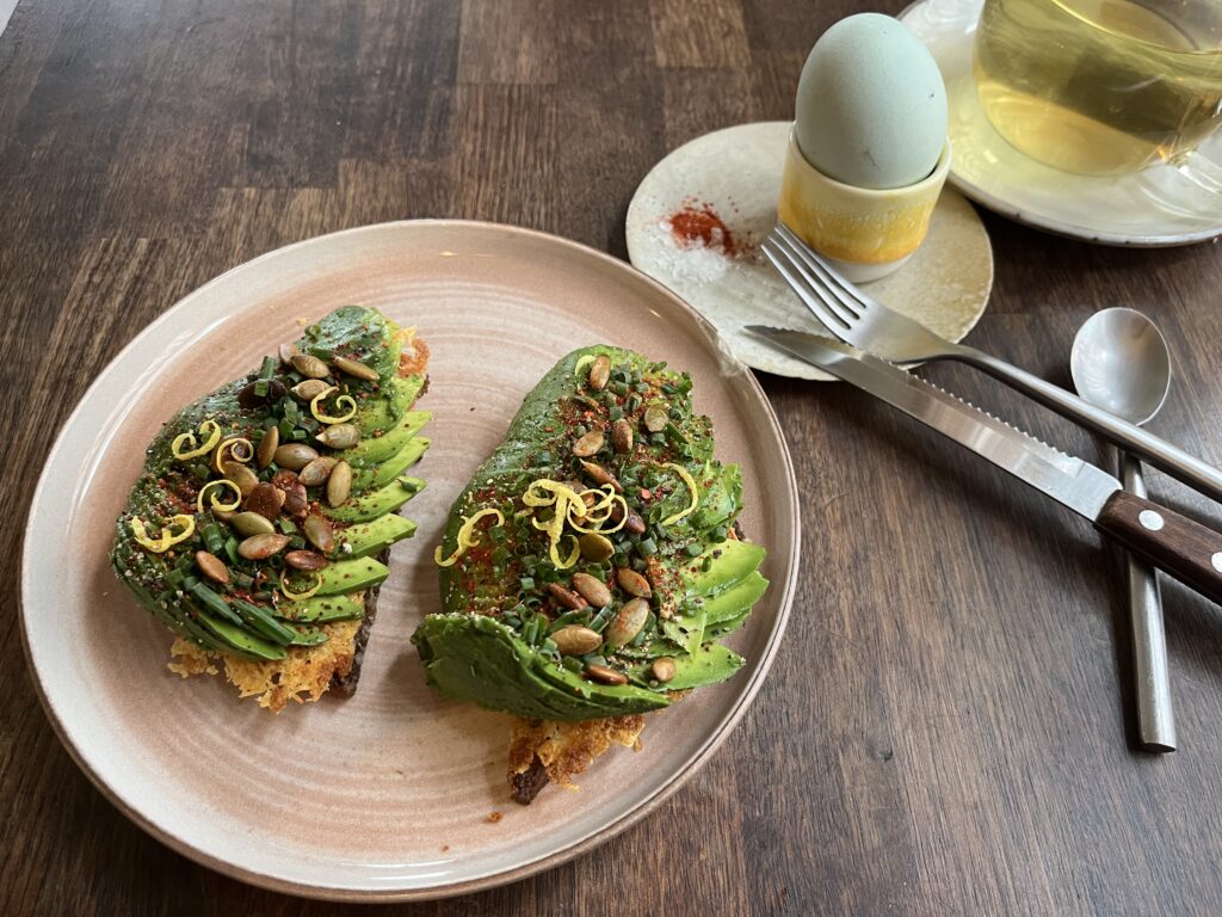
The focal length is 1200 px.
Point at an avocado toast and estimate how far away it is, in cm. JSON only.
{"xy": [592, 566], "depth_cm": 33.3}
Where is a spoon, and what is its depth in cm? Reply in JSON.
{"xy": [1131, 397], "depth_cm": 42.0}
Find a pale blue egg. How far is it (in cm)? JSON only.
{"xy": [871, 104], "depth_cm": 38.8}
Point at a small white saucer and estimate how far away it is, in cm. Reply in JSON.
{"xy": [753, 278], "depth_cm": 44.4}
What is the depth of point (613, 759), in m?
0.335
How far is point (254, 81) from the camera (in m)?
0.514
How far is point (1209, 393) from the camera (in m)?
0.427
